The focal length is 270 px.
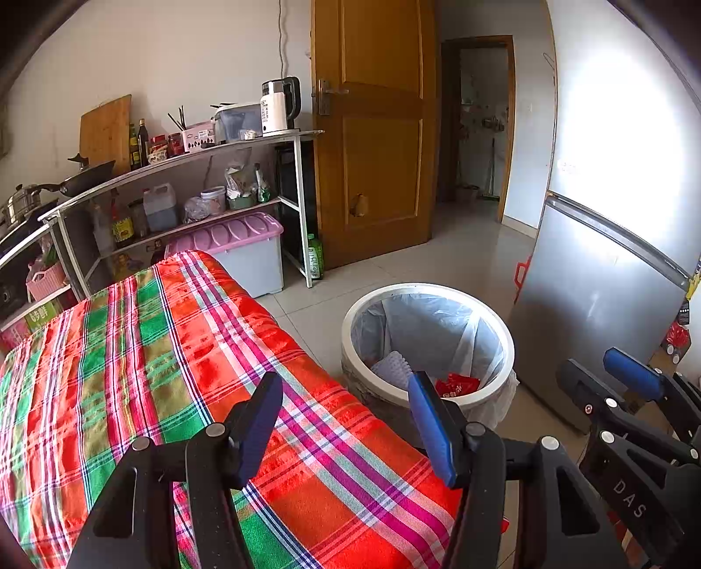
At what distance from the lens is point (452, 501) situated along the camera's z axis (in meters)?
0.14

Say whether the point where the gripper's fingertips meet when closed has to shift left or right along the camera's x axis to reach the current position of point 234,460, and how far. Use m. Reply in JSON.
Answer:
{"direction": "left", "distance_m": 0.030}

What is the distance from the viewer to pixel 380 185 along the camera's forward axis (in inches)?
51.43

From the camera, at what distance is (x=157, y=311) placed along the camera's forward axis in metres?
0.32

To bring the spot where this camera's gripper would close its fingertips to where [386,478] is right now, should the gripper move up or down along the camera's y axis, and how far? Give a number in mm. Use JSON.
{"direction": "down", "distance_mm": 86}

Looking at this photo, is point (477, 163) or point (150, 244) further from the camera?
point (477, 163)

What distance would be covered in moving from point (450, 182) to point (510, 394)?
286.2 centimetres

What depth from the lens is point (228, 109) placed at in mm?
828

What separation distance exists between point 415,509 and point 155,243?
140.7 centimetres

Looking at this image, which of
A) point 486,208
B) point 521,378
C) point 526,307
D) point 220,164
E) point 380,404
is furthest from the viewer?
point 486,208

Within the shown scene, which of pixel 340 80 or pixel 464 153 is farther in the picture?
pixel 464 153

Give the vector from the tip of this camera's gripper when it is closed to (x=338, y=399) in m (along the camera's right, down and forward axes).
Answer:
(-0.007, 0.044, 0.088)

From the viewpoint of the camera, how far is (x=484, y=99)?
2.33m

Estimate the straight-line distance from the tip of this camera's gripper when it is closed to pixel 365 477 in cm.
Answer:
9.1

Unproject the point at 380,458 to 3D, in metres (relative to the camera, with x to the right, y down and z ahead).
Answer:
(0.025, 0.111, 0.173)

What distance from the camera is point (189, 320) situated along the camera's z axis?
0.981ft

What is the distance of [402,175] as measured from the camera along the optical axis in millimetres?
1342

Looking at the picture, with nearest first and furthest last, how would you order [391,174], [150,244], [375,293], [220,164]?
1. [375,293]
2. [150,244]
3. [220,164]
4. [391,174]

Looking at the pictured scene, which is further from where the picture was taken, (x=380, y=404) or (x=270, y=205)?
(x=270, y=205)

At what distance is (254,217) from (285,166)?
0.30 meters

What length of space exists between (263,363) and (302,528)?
0.16 m

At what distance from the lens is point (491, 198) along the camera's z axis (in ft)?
9.74

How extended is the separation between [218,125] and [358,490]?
1.26 metres

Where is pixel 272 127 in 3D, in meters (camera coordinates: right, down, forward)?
(-0.273, -0.658, 0.802)

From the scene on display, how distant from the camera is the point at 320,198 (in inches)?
46.66

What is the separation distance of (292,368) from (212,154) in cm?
96.4

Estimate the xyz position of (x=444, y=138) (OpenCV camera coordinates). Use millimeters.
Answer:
(1006, -1741, 2277)
